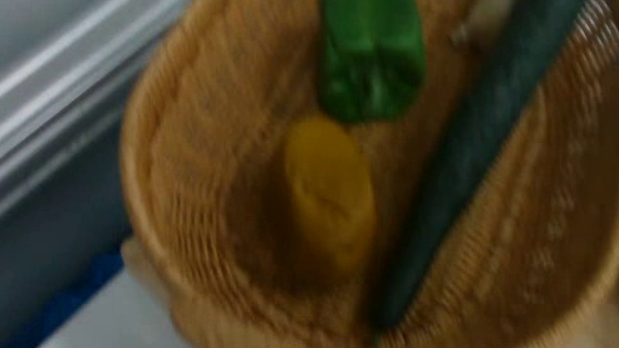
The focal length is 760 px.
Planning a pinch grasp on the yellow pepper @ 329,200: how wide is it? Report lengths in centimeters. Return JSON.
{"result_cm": 4.4}
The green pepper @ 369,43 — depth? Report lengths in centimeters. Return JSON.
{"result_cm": 44.2}
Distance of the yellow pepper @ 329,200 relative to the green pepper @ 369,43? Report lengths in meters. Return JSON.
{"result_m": 0.109}
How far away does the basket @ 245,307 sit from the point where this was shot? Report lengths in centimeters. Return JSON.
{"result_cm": 41.7}
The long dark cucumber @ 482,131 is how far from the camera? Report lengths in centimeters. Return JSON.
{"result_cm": 41.8}
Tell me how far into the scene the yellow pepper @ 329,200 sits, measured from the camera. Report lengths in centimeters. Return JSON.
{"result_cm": 39.4}
